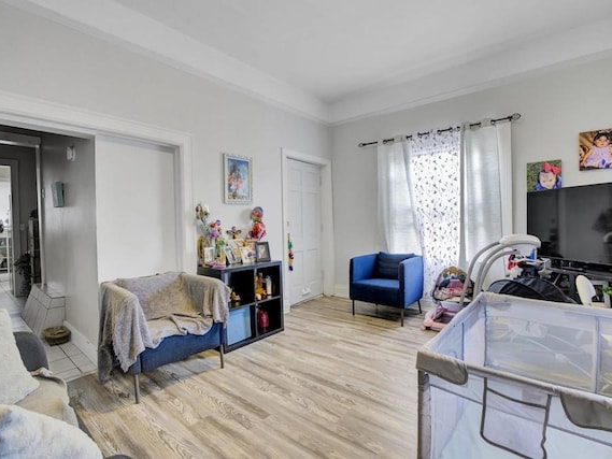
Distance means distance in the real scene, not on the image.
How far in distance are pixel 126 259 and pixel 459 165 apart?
3576mm

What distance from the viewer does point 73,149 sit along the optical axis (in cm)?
286

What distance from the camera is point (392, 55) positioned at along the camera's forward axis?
340 centimetres

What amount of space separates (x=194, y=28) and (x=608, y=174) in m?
3.95

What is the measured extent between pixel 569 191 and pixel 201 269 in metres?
3.39

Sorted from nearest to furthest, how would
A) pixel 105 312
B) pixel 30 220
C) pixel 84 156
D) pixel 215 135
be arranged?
pixel 105 312 → pixel 84 156 → pixel 215 135 → pixel 30 220

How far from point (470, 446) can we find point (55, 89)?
10.0 feet

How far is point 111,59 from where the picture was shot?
2465mm

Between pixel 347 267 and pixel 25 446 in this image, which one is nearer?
pixel 25 446

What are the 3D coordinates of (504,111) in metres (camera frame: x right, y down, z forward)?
(2.13, -1.27, 3.42)

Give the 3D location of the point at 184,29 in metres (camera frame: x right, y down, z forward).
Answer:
(-1.07, -1.76, 2.77)

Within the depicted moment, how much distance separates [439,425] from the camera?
105 centimetres

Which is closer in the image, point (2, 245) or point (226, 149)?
point (226, 149)

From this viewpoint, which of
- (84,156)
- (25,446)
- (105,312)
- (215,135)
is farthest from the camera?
(215,135)

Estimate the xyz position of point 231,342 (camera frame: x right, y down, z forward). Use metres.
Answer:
(-0.69, 1.05, 2.95)

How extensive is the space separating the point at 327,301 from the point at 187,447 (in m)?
3.03

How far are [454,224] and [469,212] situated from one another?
0.74ft

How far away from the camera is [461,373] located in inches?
37.2

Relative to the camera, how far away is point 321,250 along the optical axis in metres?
4.87

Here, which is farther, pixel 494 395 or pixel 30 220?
pixel 30 220

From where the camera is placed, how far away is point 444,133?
3.77 m

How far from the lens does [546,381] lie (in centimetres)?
156

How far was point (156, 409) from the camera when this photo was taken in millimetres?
2020
